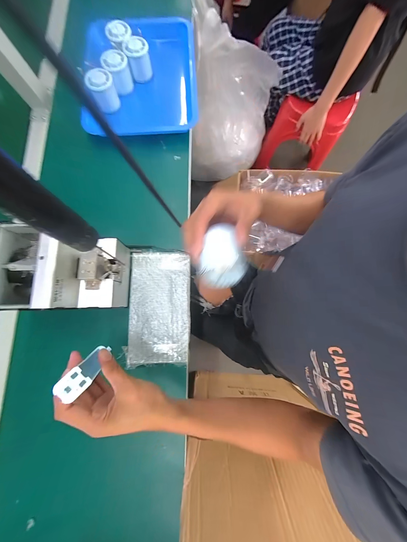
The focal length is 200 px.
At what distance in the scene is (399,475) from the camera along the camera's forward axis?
0.538 feet

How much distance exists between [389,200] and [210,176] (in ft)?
3.16

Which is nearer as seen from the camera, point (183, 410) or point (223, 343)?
point (183, 410)

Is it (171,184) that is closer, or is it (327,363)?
(327,363)

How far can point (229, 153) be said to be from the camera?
86.9 cm

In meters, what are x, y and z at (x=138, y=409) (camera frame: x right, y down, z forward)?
(-0.083, 0.179, 0.251)

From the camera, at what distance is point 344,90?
0.70 meters

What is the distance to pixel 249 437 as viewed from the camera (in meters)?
0.29

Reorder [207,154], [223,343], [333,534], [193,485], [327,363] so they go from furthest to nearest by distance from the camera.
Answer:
[207,154] → [223,343] → [193,485] → [333,534] → [327,363]

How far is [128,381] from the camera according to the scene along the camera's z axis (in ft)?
0.87

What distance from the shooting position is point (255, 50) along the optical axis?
0.65m

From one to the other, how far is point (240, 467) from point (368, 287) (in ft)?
1.30

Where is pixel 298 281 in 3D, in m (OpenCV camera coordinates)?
(0.144, 0.016, 0.297)

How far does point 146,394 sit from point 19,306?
0.21 m

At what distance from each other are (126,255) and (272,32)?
3.942 feet

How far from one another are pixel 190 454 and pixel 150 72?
2.798 ft

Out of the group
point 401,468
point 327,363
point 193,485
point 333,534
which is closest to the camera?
point 401,468

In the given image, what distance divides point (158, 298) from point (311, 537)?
1.389ft

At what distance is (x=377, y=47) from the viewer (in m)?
0.61

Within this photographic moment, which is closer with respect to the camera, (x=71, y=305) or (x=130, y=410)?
(x=130, y=410)

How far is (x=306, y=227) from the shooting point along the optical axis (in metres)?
0.40

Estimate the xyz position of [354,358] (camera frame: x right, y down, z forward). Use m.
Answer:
(0.152, 0.088, 0.196)

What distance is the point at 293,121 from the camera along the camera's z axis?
824 millimetres
